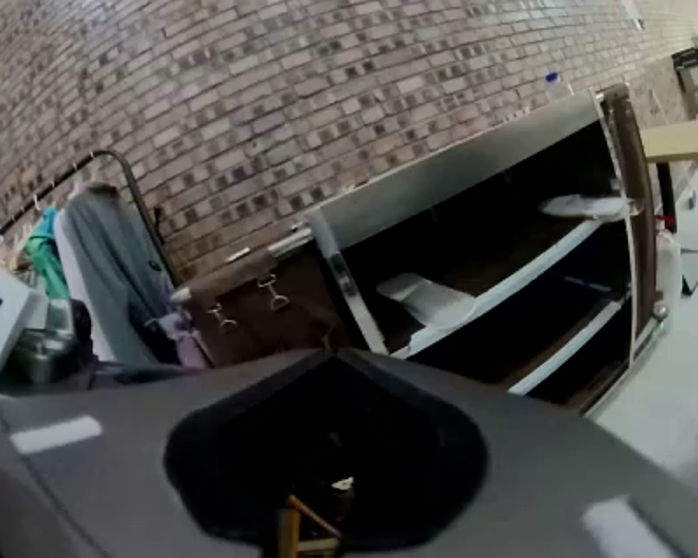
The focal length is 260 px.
Operator: Between the dark metal shelf at pixel (350, 291) and pixel (160, 100), which is further from where the shot was taken?
Robot: pixel (160, 100)
Operator: Can you measure the dark metal shelf at pixel (350, 291) to pixel (557, 251)? Answer in meters. A rough figure will do.
Robot: 0.49 m
Operator: Range to pixel (177, 95)? Answer in meters. A rough figure will do.
Robot: 0.68 m
